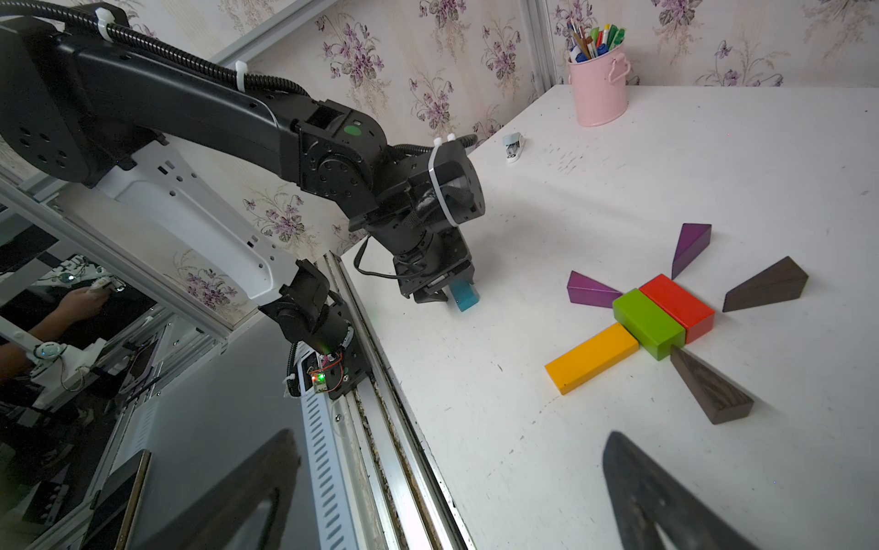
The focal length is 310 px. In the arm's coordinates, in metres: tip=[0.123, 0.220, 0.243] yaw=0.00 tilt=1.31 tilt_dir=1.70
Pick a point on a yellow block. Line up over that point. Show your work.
Yellow block: pixel (611, 344)
Where the gripper would land: below the picture
Error right in the picture ≈ 0.086 m
Error up in the picture ≈ 0.155 m
Picture right, in the arm's axes = (cos(yaw), sin(yaw)) = (cos(0.00), sin(0.00)) = (1.000, 0.000)
Picture up, in the arm's axes = (-sin(yaw), cos(yaw)) = (0.000, 1.000)
Move = error right × picture right + error up × picture up = 0.086 × (1.000, 0.000) + 0.155 × (0.000, 1.000) = (0.086, 0.155) m
Goal = tip + move = (0.123, 0.220) + (0.086, 0.155) = (0.209, 0.375) m
Distance to move = √(0.086² + 0.155²) = 0.177 m
Lined up before moving (within 0.02 m)? 0.177 ≥ 0.02, so no
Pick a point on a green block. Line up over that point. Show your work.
Green block: pixel (648, 323)
Where the gripper would land: below the picture
Error right in the picture ≈ 0.123 m
Error up in the picture ≈ 0.159 m
Picture right, in the arm's axes = (cos(yaw), sin(yaw)) = (cos(0.00), sin(0.00)) = (1.000, 0.000)
Picture up, in the arm's axes = (-sin(yaw), cos(yaw)) = (0.000, 1.000)
Move = error right × picture right + error up × picture up = 0.123 × (1.000, 0.000) + 0.159 × (0.000, 1.000) = (0.123, 0.159) m
Goal = tip + move = (0.123, 0.220) + (0.123, 0.159) = (0.246, 0.379) m
Distance to move = √(0.123² + 0.159²) = 0.201 m
Lined up before moving (within 0.02 m)? 0.201 ≥ 0.02, so no
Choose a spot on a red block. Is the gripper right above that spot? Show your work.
Red block: pixel (670, 296)
Where the gripper would land: below the picture
Error right in the picture ≈ 0.152 m
Error up in the picture ≈ 0.180 m
Picture right, in the arm's axes = (cos(yaw), sin(yaw)) = (cos(0.00), sin(0.00)) = (1.000, 0.000)
Picture up, in the arm's axes = (-sin(yaw), cos(yaw)) = (0.000, 1.000)
Move = error right × picture right + error up × picture up = 0.152 × (1.000, 0.000) + 0.180 × (0.000, 1.000) = (0.152, 0.180) m
Goal = tip + move = (0.123, 0.220) + (0.152, 0.180) = (0.275, 0.400) m
Distance to move = √(0.152² + 0.180²) = 0.236 m
Lined up (within 0.02 m)? 0.236 ≥ 0.02, so no
